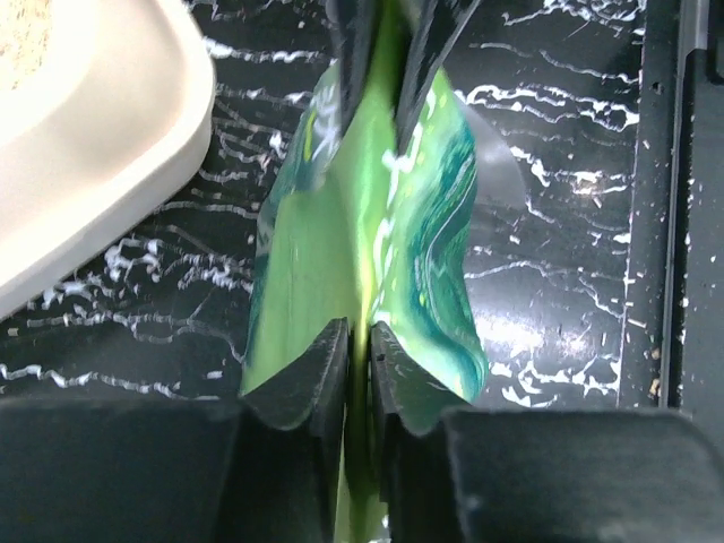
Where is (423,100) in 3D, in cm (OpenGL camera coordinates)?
(2.0, 5.8, -14.4)

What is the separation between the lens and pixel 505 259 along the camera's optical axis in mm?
337

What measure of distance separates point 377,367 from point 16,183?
228 millimetres

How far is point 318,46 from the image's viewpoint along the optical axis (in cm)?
36.9

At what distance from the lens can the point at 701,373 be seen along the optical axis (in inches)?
12.66

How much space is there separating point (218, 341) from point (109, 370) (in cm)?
8.1

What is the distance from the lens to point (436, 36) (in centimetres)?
12.6

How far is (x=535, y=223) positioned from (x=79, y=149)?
12.11 inches

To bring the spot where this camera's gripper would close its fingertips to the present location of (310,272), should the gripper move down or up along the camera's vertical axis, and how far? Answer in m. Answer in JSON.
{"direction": "up", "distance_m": 0.021}

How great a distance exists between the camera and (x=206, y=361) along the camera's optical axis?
12.48 inches

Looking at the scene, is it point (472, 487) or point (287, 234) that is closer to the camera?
point (472, 487)

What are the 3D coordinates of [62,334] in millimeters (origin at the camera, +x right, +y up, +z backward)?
(-220, -43, -319)

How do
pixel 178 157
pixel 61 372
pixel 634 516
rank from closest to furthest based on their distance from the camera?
1. pixel 634 516
2. pixel 178 157
3. pixel 61 372

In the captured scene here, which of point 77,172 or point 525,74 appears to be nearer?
point 77,172

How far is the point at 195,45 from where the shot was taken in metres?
0.271

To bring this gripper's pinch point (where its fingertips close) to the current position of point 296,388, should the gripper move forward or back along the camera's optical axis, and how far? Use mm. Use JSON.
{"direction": "back", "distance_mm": 62}

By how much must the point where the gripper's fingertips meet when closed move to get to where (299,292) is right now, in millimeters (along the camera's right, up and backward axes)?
(-23, 13, -19)

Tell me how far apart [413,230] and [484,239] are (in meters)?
0.190

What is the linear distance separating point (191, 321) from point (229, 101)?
0.180 metres

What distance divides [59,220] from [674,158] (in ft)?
1.501

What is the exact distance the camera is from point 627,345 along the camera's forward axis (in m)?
0.330

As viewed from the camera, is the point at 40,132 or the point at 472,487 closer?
the point at 472,487

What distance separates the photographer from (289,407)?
0.253 ft

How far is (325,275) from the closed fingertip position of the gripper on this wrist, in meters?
0.023

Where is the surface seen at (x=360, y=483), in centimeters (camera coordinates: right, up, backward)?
(-0.1, -5.7, -12.1)

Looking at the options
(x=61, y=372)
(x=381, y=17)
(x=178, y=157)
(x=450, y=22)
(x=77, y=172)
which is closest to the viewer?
(x=450, y=22)

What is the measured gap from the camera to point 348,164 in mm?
141
